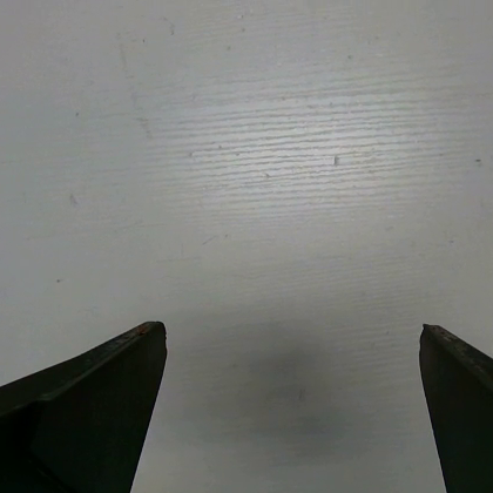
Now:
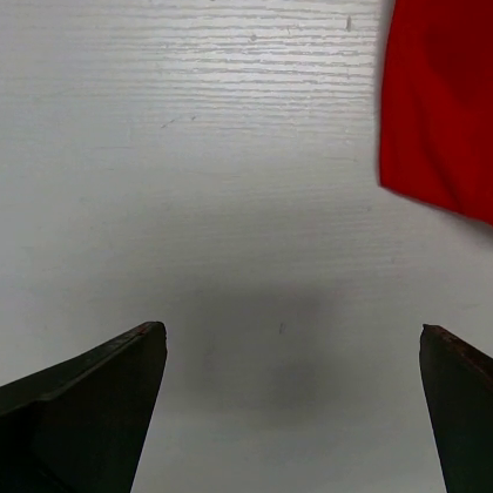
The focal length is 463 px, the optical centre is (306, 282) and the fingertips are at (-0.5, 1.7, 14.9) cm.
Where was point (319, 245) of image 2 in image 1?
[326, 324]
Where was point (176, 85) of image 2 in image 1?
[213, 213]
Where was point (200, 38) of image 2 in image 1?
[229, 180]
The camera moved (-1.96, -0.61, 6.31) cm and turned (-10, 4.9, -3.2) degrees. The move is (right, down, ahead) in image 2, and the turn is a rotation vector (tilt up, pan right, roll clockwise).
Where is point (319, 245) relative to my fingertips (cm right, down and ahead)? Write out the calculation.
Match in image 1: (326, 324)
Lens distortion: small
With the camera's turn undone = (326, 324) rotated by (10, -4.9, 3.2) degrees = (286, 243)
Shift in x = 286 - 319 = -33 px
Pixels from centre = 286 - 306 = -20 px
Depth = (focal length · move right - pixels from centre · move ahead) / shift = (463 · (-1.96) - (-20) · 6.31) / (-33) = (-907.48 - (-126.2)) / (-33) = -781.28 / (-33) = 23.7 cm
Right of the camera = (x - centre x) · depth / focal length = (319 - 306) · 23.7 / 463 = 0.7 cm
Down from the camera = (y - centre y) · depth / focal length = (245 - 282) · 23.7 / 463 = -1.9 cm
From the fingertips = (right, down, depth) - fingertips = (0.7, -1.9, 23.7) - (-0.5, 1.7, 14.9) = (1.2, -3.6, 8.8) cm
Between the fingers? no
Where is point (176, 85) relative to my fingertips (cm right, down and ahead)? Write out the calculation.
Match in image 1: (213, 213)
Lens distortion: small, but the shift is too small to rely on once the turn is undone
Estimated depth ≈ 21.0 cm
Right of the camera ≈ -6.0 cm
Down from the camera ≈ -9.1 cm
From the fingertips = (right, down, depth) - fingertips = (-6.0, -9.1, 21.0) - (-0.5, 1.7, 14.9) = (-5.5, -10.8, 6.1) cm
Between the fingers? no
